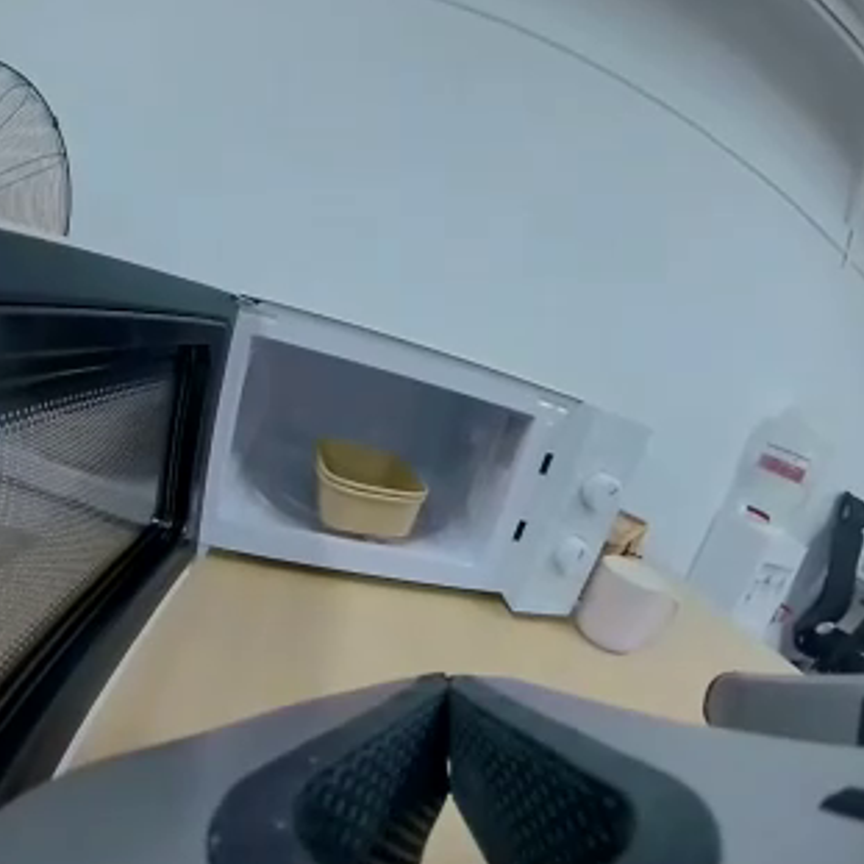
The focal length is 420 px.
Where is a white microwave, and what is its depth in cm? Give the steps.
Pixel: (520, 468)
Edges: (395, 580), (447, 355)
Size in pixels = √((447 - 395)² + (580 - 355)²) = 231 px
Physical size ≈ 24.4 cm
Depth = focal length · physical size / size in pixels = 420 · 24.4 / 231 = 44.4 cm
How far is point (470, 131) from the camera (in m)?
1.008
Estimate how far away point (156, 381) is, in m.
0.244
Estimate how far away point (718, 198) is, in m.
1.201
